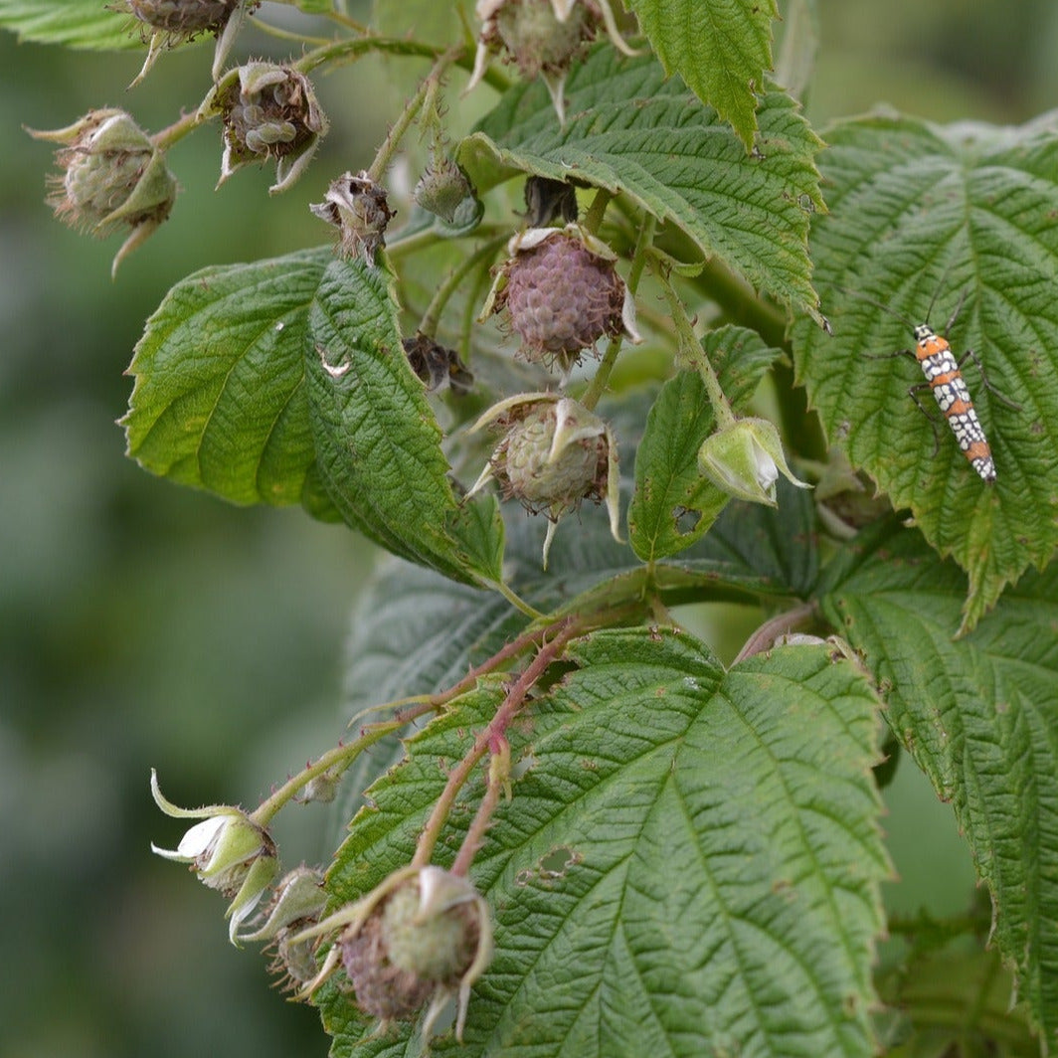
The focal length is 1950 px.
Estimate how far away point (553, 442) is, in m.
0.156
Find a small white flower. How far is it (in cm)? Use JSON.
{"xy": [222, 854], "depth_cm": 15.9}
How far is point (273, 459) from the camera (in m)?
0.181
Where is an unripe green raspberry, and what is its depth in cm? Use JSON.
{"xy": [551, 457], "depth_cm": 15.6}
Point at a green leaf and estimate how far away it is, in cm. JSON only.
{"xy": [668, 162], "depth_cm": 16.3}
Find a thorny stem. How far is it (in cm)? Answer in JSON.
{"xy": [488, 742], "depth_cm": 15.3}
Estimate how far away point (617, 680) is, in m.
0.159
